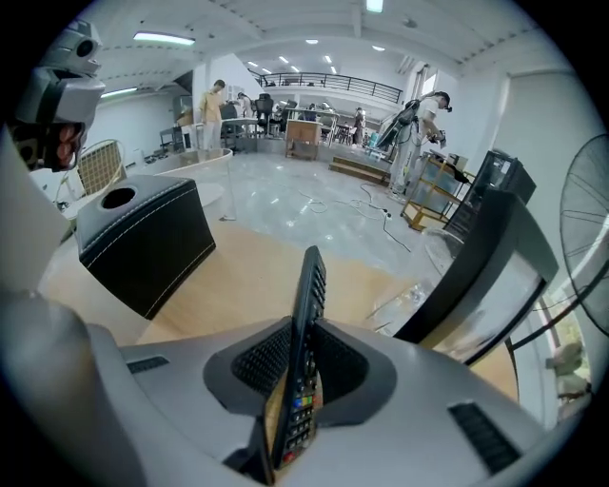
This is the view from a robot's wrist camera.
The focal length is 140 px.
> the spot at pixel (336, 228) further from lens than the spot at pixel (383, 199)
(A) No (B) Yes
A
> How far from the spot at pixel (258, 187) is the spot at pixel (267, 202)?
(A) 54 centimetres (B) 36 centimetres
B
> Let me check the distance from the spot at pixel (336, 228) to the spot at pixel (305, 227).
(A) 24 centimetres (B) 17 centimetres (C) 34 centimetres (D) 49 centimetres
A
> what is distance of the spot at pixel (342, 152) to the camera
(A) 139 centimetres (B) 195 centimetres (C) 273 centimetres (D) 383 centimetres
C
